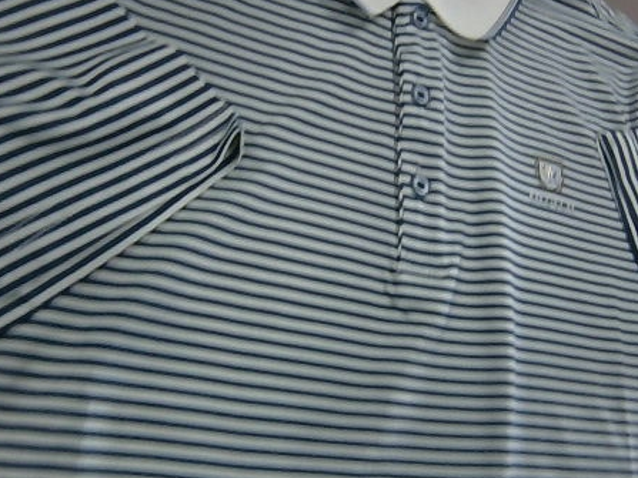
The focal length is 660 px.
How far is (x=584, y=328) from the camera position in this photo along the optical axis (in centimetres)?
35.0

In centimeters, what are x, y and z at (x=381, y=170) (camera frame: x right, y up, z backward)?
(3.1, 3.3, -32.2)

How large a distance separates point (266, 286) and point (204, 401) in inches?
2.07

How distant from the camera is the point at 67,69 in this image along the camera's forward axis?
0.271 meters

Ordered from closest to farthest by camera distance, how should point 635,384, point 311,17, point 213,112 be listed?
1. point 213,112
2. point 311,17
3. point 635,384

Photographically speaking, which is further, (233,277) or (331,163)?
(331,163)

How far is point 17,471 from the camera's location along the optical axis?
228mm

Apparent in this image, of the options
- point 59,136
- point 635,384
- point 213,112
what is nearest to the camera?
point 59,136

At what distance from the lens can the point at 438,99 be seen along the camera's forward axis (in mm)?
347

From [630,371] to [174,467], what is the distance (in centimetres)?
24.7

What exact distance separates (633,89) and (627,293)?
14.4 cm

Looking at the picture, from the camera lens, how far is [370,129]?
32.7 cm

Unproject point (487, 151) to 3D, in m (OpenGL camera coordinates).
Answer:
(0.092, 0.047, -0.357)

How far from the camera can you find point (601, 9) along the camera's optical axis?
1.433 ft

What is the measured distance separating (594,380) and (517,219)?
0.304 feet

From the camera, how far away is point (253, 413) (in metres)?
0.265

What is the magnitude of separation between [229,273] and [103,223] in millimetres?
53

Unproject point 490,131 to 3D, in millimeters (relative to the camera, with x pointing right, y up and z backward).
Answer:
(95, 59, -362)

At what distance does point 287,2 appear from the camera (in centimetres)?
32.9

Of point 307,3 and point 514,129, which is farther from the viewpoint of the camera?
point 514,129

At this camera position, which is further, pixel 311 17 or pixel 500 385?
pixel 311 17

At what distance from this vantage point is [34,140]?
254 millimetres

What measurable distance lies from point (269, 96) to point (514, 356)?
0.171 meters
